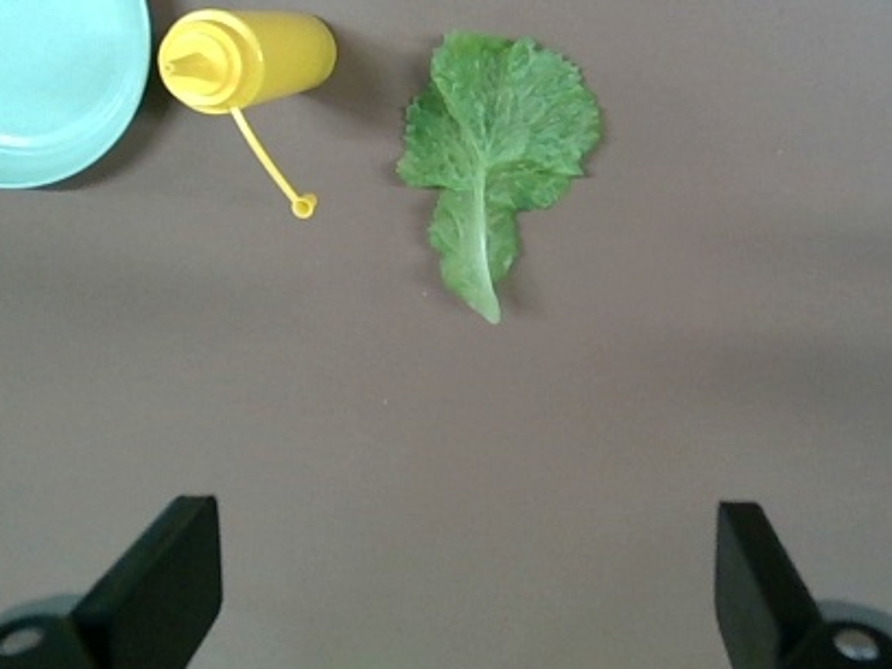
Would moving the gripper left in the camera's view bring it closer to the yellow squeeze bottle at (228, 62)?
a. no
b. yes
Answer: b
Which piece, right or left, would the green lettuce leaf at (506, 121) land in if the picture were sliced top to bottom at a point between the green lettuce leaf at (506, 121) and the yellow squeeze bottle at (228, 62)?
a. left
b. right
Answer: b
